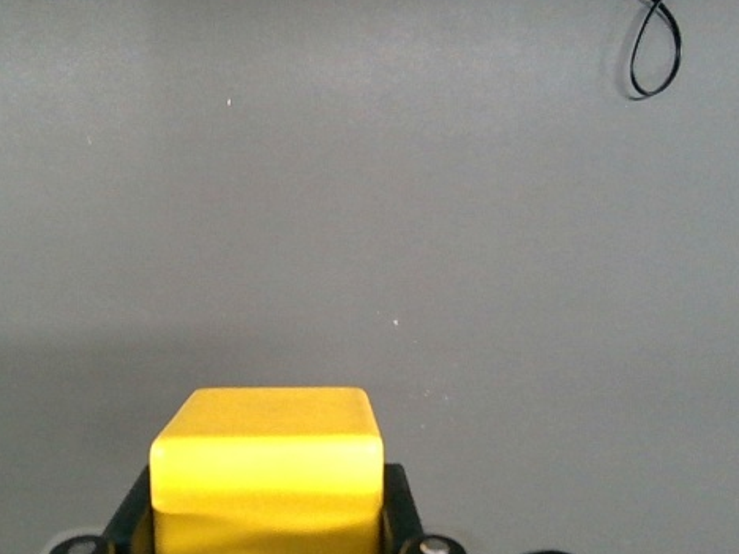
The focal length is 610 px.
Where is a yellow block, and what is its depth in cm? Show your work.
Pixel: (267, 475)
Edges: (155, 523), (378, 523)
Span in pixels = 378 − 155 = 223 px
Actual span ≈ 4.8 cm
Distance = focal length × actual span ÷ span in pixels = 610 × 4.8 ÷ 223 = 13.1 cm
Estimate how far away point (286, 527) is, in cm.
12.9
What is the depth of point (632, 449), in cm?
56.1
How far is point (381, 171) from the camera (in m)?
0.512
